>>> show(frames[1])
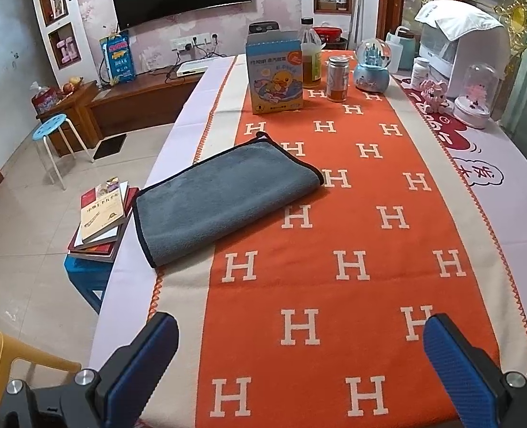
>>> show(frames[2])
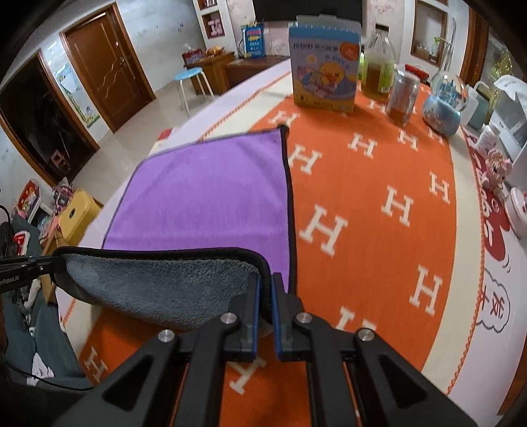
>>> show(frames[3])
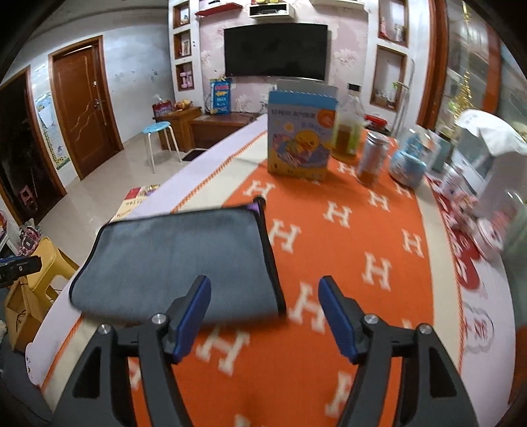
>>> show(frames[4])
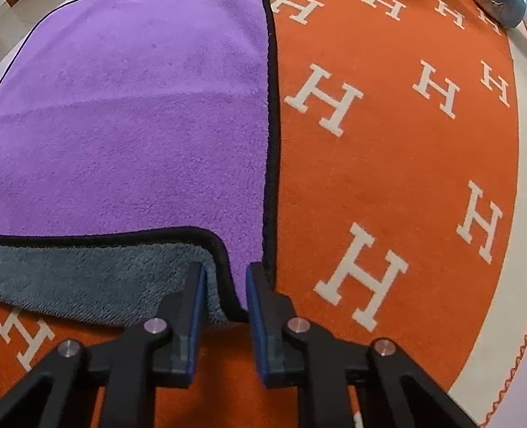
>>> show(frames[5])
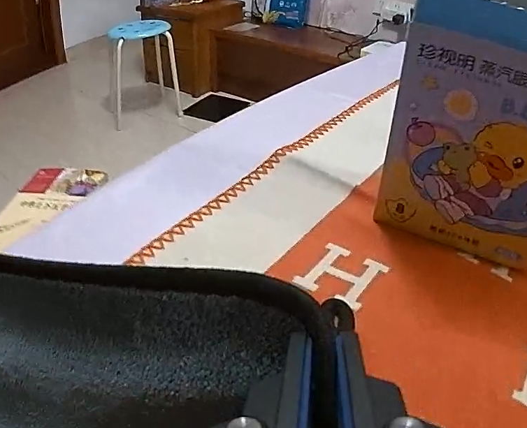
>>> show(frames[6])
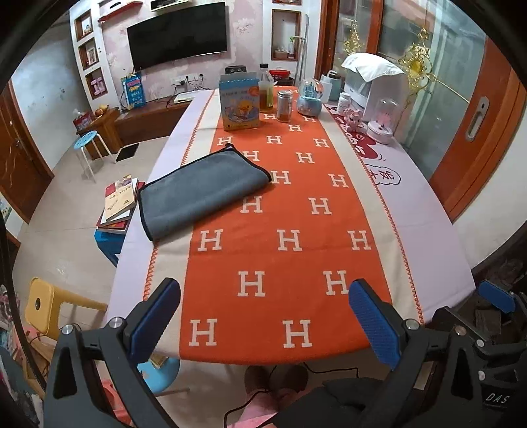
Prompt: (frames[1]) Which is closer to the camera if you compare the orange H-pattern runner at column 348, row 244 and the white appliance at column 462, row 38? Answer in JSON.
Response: {"answer": "orange H-pattern runner"}

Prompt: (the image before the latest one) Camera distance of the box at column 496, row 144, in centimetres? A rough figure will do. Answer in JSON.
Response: {"answer_cm": 23}

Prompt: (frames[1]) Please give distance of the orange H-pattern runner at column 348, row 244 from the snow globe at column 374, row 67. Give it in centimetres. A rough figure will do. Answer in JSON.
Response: {"answer_cm": 54}

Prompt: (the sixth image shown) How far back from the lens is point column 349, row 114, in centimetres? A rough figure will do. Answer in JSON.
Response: {"answer_cm": 61}

